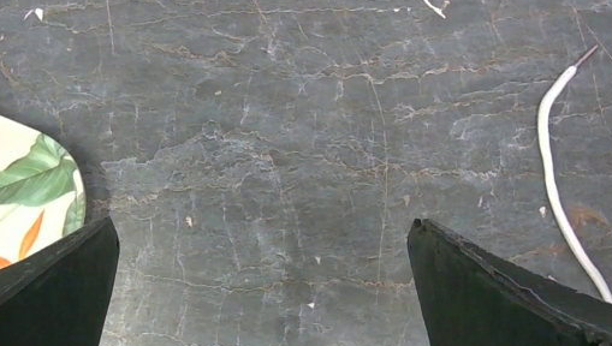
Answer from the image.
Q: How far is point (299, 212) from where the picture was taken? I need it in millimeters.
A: 284
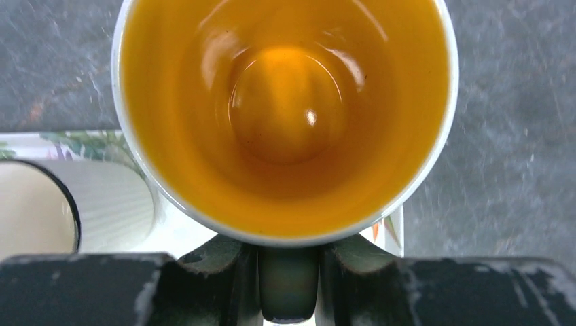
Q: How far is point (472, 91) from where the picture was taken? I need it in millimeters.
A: 263
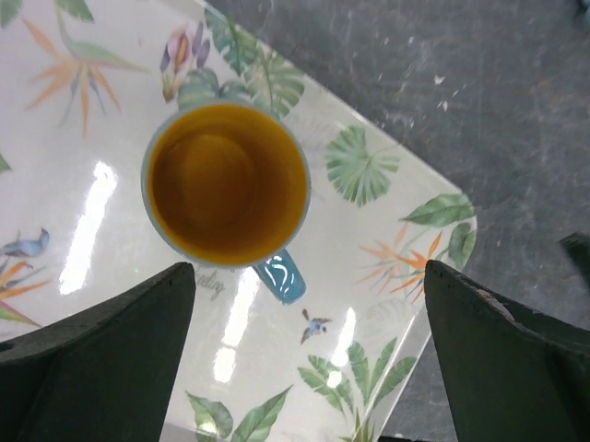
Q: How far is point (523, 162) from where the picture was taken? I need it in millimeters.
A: 416
